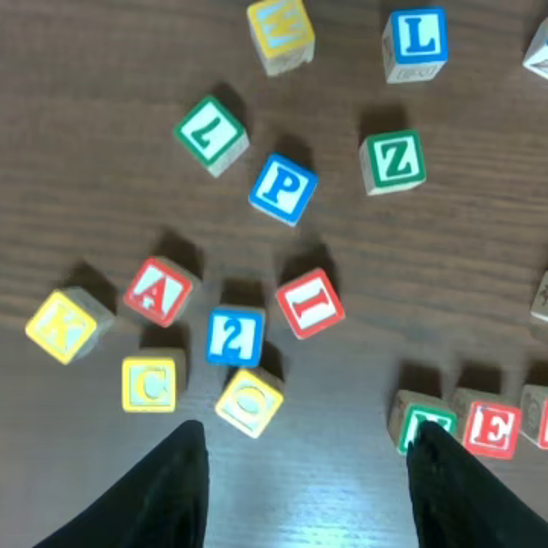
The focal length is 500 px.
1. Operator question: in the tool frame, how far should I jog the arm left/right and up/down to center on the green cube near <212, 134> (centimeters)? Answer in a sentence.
The in-plane displacement from the gripper axis to the green cube near <212, 134> amounts to 5.1 cm left and 2.1 cm up.
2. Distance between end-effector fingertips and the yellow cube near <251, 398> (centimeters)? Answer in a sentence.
From the fingertips, the distance to the yellow cube near <251, 398> comes to 18.9 cm.
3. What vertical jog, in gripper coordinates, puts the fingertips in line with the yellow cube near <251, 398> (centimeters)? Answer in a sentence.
For the arm to point straight at the yellow cube near <251, 398>, its up/down shift in the end effector's frame is 11.3 cm down.
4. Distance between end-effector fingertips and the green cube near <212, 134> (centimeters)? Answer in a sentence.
From the fingertips, the distance to the green cube near <212, 134> comes to 21.6 cm.
